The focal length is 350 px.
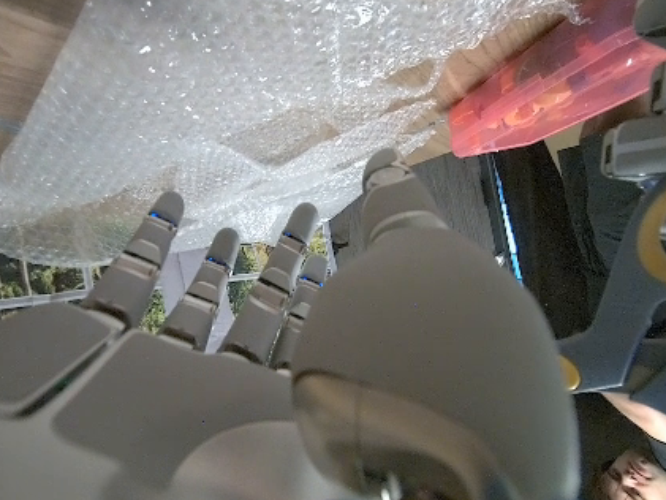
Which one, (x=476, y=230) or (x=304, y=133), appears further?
(x=476, y=230)

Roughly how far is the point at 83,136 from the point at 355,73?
19.5 cm

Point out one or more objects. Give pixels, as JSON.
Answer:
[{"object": "person", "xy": [638, 488]}]

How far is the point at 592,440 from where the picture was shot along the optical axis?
167.1 cm

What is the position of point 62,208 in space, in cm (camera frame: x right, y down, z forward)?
(-24.1, -3.5, 28.7)

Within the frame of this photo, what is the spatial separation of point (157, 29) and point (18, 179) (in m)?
0.183

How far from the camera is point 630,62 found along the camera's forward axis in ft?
0.964

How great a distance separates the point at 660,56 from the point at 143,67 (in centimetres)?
35.6

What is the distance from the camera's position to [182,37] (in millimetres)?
187

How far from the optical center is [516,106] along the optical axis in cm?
36.7

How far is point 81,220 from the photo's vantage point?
0.351 metres

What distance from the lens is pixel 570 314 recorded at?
1674mm

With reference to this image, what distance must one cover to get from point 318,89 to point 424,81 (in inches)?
3.61

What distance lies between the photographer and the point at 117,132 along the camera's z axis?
0.230m

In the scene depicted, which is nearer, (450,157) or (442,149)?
(442,149)

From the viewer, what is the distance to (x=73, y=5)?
16.1 cm

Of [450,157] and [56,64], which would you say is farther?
[450,157]

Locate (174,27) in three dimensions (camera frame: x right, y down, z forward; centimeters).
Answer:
(-8.3, -10.7, 18.0)
